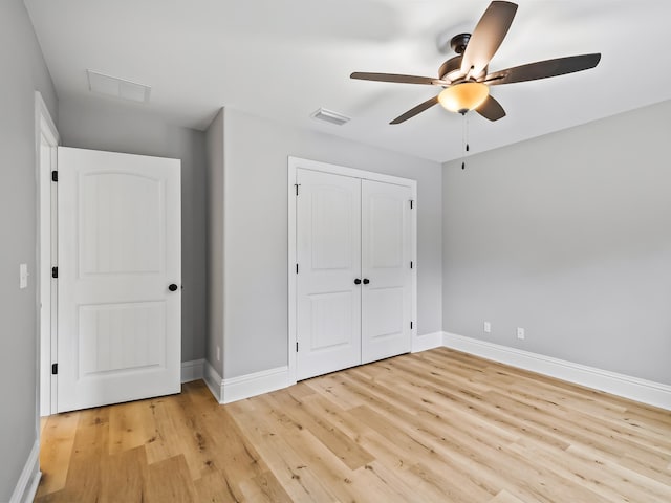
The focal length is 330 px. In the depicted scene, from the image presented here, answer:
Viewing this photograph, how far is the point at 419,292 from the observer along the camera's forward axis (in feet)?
14.3

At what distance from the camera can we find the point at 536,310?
3.59 m

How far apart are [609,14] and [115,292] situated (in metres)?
3.77

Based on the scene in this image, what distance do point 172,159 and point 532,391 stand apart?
388 cm

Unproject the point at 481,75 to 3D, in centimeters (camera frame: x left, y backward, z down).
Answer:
(-82, -187, -98)

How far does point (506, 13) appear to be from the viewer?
1.38 metres

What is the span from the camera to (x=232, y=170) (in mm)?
2900

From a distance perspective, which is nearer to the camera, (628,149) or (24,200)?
(24,200)

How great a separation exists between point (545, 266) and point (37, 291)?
4226 mm

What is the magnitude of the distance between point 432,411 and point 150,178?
307cm

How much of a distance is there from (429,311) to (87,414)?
370cm

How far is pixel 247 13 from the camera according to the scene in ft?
5.80

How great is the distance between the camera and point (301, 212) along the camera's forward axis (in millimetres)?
3311

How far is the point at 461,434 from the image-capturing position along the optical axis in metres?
2.34

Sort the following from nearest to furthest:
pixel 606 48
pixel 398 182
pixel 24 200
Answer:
pixel 24 200
pixel 606 48
pixel 398 182

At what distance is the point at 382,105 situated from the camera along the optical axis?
2840 mm

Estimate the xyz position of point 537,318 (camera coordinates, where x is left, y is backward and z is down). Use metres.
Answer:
(-2.16, -3.57, 0.71)

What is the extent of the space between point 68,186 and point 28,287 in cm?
124

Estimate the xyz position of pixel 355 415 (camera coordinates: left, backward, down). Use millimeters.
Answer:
(-159, -2609, 1279)

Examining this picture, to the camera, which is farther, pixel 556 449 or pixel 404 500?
pixel 556 449

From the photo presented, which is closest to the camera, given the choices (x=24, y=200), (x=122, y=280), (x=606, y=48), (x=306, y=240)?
(x=24, y=200)

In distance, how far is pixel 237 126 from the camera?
9.64ft

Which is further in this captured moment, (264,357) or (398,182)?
(398,182)
